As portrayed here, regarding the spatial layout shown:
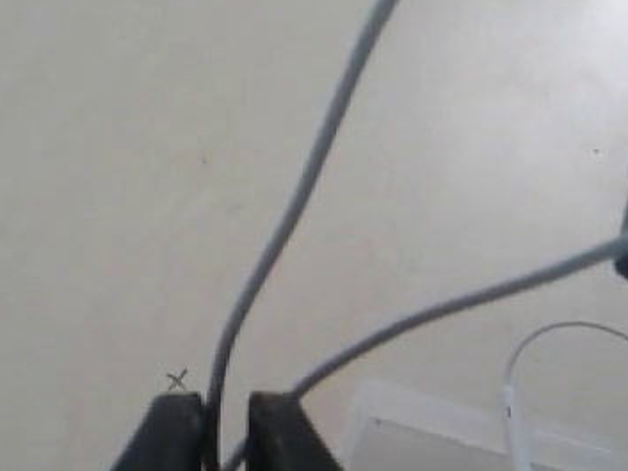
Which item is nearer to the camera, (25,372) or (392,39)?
(25,372)

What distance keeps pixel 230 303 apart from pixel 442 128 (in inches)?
4.37

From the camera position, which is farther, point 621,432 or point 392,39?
point 392,39

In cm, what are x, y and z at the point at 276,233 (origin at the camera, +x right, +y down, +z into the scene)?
(-1.3, -0.1, 30.1)

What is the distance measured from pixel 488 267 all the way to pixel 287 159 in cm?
9.3

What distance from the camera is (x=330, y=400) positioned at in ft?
0.837

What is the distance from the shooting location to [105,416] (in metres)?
0.261

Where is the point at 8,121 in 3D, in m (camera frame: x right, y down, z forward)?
(-0.138, -0.051, 0.383)

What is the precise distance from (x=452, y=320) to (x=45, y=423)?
0.128 metres

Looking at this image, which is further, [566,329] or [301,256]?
[301,256]

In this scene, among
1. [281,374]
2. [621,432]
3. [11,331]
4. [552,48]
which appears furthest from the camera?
[552,48]

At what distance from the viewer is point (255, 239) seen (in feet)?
1.012

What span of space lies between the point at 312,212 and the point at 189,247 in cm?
4.6

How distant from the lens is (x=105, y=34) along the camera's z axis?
0.428 meters

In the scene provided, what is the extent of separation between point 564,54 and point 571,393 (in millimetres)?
165

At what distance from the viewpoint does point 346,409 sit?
25.3 cm

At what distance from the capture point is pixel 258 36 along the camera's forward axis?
16.00 inches

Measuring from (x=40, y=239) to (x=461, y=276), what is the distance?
0.509ft

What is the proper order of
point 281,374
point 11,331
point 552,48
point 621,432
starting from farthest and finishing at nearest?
1. point 552,48
2. point 11,331
3. point 281,374
4. point 621,432

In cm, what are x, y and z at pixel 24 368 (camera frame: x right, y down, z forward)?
(-9.4, 4.3, 27.8)

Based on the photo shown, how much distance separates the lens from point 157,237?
0.315 m

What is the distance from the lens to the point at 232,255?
0.998ft

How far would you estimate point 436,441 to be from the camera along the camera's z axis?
0.243 metres
